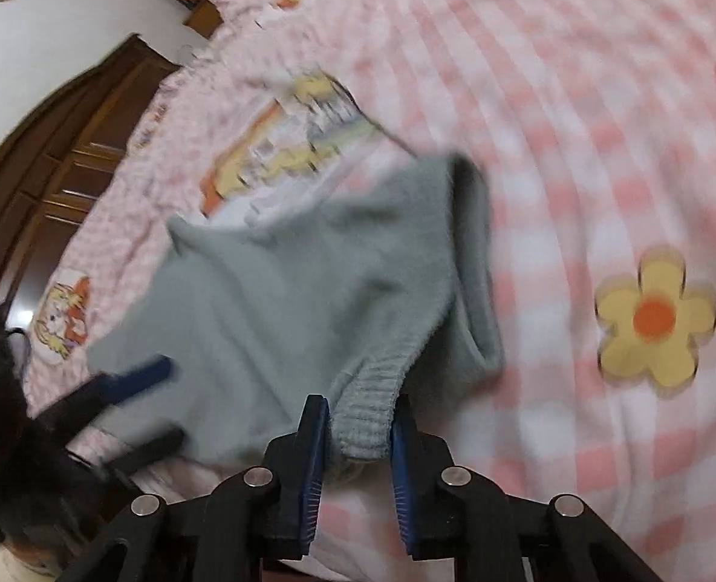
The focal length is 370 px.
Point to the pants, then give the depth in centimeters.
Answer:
[299, 291], 20.7 centimeters

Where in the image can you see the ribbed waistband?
(369,406)

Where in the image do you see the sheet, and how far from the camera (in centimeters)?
[631,115], 12.4 centimeters

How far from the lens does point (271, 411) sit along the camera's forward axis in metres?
0.193

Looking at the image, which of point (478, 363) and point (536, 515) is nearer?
point (536, 515)

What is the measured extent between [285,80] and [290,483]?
0.437 meters

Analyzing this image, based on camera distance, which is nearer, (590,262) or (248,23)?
(590,262)

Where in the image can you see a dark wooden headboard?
(27, 183)

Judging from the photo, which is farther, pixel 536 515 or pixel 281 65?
pixel 281 65

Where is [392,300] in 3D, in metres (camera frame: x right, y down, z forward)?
(0.015, 0.004, 0.156)

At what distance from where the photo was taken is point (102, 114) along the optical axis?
47.39 inches

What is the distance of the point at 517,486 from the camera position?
0.363 ft

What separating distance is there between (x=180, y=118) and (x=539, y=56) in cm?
84.9

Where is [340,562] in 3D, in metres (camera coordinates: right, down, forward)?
(-0.010, 0.151, 0.168)

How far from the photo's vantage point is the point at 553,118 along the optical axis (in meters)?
0.148

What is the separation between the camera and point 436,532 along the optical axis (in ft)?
0.205

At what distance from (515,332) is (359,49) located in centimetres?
33.5

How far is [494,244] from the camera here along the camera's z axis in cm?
14.2

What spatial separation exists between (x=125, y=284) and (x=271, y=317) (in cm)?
49.7

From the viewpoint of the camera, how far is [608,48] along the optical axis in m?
0.145

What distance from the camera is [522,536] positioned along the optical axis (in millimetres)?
60
